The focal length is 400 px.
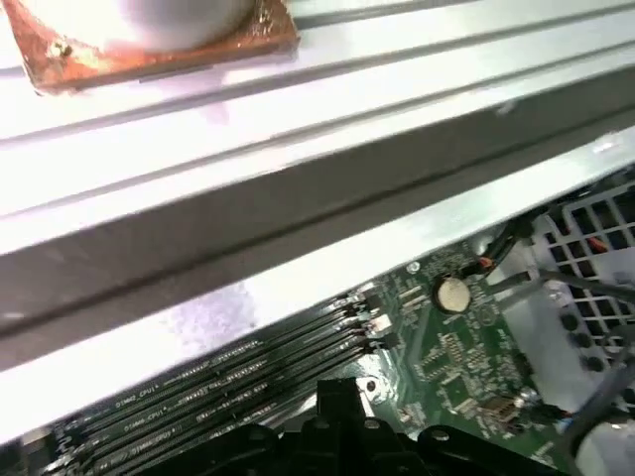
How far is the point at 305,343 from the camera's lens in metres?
0.20

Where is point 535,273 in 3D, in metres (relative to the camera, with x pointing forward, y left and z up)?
(0.264, -0.148, -0.021)

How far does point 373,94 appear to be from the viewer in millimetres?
271

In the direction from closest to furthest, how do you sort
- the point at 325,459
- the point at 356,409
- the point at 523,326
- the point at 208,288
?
the point at 208,288
the point at 325,459
the point at 356,409
the point at 523,326

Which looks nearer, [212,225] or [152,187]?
[212,225]

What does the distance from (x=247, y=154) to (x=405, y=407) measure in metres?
0.17

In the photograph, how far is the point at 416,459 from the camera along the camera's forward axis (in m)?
0.09

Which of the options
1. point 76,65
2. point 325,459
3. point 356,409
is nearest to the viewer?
point 325,459

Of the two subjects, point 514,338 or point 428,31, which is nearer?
point 514,338

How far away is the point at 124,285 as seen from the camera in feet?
0.14

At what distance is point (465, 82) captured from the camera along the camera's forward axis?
0.30 meters

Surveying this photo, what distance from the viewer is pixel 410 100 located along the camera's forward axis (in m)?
0.28

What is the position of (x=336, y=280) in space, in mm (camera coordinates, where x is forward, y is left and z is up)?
(51, -3, -5)

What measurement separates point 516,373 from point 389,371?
3.24 inches

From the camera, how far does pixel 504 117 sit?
0.07 metres

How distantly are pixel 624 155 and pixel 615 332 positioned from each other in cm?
22.4

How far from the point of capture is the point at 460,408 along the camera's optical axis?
0.700ft

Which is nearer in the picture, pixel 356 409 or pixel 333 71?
pixel 356 409

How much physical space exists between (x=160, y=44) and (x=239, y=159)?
7.7 cm

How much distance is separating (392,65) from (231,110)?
0.406ft

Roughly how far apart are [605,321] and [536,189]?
0.787 ft

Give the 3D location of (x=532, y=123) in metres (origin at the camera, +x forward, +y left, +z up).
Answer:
(0.067, -0.037, 0.021)

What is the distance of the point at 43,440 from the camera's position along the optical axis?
145 mm
